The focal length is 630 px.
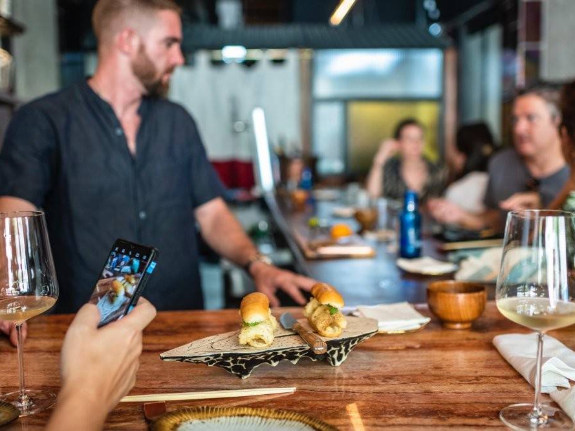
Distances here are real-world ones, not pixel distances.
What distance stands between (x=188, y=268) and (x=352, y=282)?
27.8 inches

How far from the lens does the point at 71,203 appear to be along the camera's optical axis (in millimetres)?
2180

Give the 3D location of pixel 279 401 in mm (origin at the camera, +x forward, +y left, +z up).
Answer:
(1004, 12, -298)

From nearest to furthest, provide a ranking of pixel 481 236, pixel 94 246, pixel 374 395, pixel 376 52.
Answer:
pixel 374 395 → pixel 94 246 → pixel 481 236 → pixel 376 52

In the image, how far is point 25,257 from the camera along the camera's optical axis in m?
0.99

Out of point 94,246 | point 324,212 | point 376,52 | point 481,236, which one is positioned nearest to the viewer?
point 94,246

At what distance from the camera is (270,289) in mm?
1754

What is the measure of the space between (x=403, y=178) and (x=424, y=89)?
3.48 metres

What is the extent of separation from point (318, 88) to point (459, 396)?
7.77 meters

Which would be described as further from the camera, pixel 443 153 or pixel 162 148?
pixel 443 153

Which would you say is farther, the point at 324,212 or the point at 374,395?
the point at 324,212

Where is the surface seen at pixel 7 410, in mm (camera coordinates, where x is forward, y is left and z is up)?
(921, 414, -288)

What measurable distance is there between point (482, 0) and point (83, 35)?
170 inches

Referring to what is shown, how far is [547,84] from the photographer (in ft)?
11.6

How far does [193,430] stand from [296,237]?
2269 millimetres

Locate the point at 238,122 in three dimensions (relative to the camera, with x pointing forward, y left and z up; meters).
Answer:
(8.54, 0.67, 1.27)

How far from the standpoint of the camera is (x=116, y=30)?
228cm

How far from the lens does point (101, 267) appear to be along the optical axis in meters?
2.18

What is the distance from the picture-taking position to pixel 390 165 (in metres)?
5.65

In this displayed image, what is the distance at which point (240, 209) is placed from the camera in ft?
29.0

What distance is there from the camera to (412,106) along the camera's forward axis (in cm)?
863

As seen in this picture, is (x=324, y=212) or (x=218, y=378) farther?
(x=324, y=212)

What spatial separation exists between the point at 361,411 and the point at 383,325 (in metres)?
0.38
